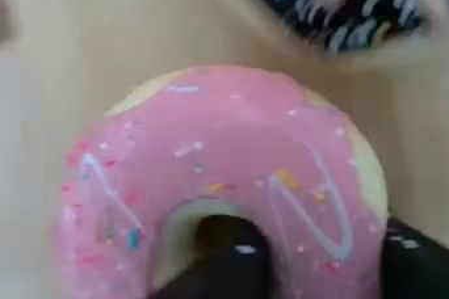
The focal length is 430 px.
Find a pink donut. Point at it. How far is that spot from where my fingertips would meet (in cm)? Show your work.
Where the fingertips would meet: pixel (315, 220), depth ≈ 10.9 cm
Pink donut: pixel (223, 142), depth ≈ 7.8 cm
Forward = object depth - fingertip depth = 7.8 - 10.9 = -3.1 cm
Right of the fingertips ≈ -2.0 cm
Down from the fingertips ≈ -2.0 cm
Total distance = √(forward² + right² + down²) = √((-3.1)² + (-2.0)² + (-2.0)²) = 4.2 cm
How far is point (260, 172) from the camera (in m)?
0.078
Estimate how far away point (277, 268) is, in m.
0.081
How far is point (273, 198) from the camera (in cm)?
7.8
